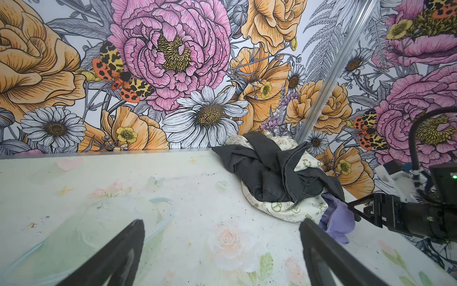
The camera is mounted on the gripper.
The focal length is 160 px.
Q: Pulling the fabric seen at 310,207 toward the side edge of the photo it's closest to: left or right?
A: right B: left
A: A: right
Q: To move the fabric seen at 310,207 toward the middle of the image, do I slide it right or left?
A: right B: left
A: B: left
